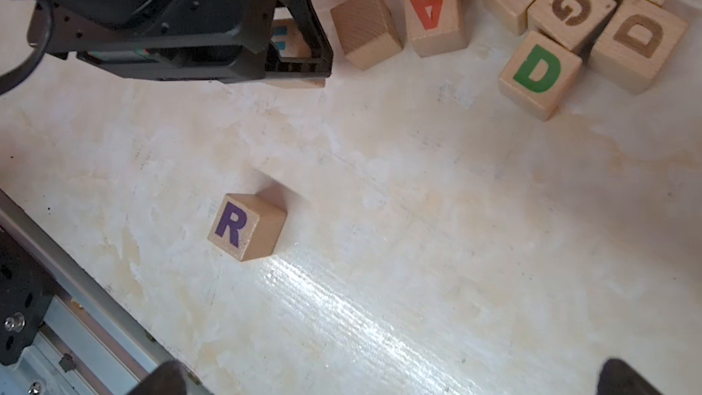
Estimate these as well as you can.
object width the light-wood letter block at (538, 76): 3.1 centimetres
